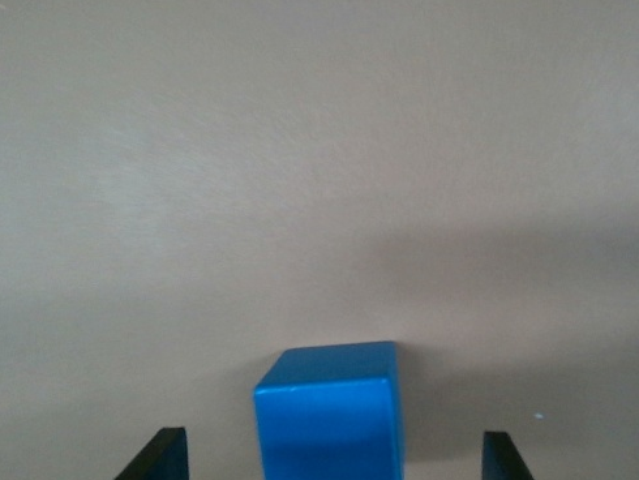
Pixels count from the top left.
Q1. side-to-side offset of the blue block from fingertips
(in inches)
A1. left: 0.2

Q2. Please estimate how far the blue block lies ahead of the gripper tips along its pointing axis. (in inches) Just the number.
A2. 0.5

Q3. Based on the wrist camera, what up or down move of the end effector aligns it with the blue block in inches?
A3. up: 0.2

